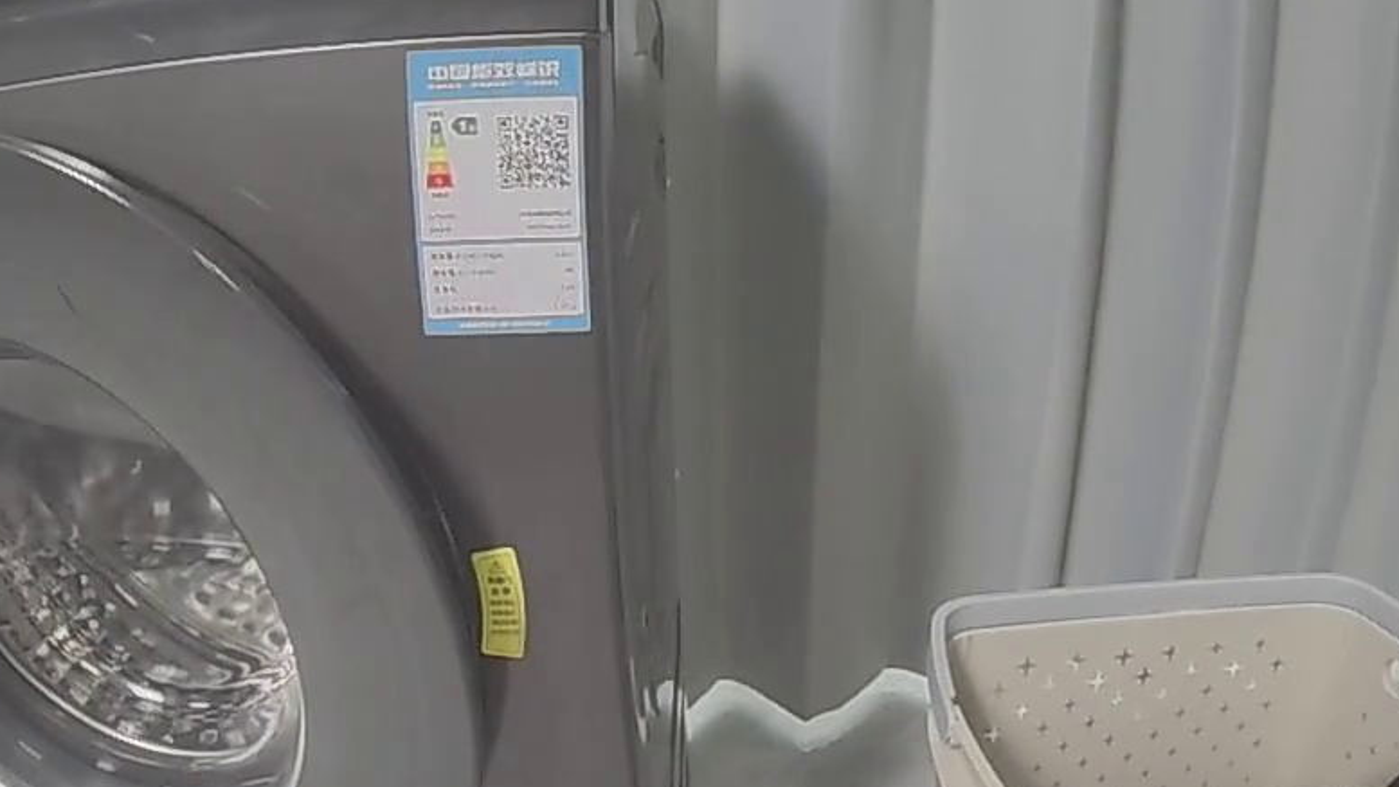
(1) What is the true length of the blue-and-white label at <501, 170>, not its size in pixels, in inches?
Solution: 4.3
(2) Work out how far the blue-and-white label at <501, 170> is from the camera's viewpoint. Report lengths in inches.
Solution: 13.3
